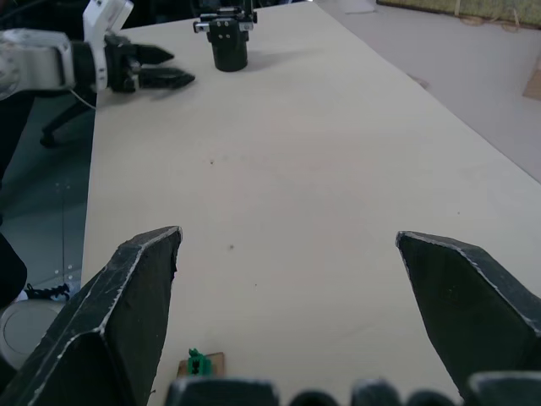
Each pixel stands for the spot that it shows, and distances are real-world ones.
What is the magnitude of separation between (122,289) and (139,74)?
1.394ft

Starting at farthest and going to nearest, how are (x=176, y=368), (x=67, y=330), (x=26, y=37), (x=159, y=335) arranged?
(x=26, y=37)
(x=176, y=368)
(x=159, y=335)
(x=67, y=330)

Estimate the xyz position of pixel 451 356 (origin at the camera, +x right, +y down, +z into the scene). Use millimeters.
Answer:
(41, 37, 78)

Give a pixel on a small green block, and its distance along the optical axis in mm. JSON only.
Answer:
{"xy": [201, 364], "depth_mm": 185}

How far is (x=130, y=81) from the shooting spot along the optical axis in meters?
0.424

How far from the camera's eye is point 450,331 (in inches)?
3.05

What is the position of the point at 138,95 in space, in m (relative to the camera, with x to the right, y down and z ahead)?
(-0.177, -0.135, 0.432)

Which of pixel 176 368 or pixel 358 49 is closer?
pixel 176 368

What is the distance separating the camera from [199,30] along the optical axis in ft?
1.395

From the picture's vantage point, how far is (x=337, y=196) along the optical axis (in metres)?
0.288

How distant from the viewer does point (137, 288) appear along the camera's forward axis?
6.8cm

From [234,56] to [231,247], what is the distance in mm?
294

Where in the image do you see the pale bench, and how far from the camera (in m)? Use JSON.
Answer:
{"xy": [321, 161], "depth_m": 0.321}

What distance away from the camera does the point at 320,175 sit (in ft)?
1.012

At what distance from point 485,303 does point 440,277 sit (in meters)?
0.015

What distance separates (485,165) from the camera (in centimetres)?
30.6

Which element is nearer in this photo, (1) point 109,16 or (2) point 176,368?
(2) point 176,368

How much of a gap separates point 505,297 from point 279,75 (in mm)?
429

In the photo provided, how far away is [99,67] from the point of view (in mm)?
403
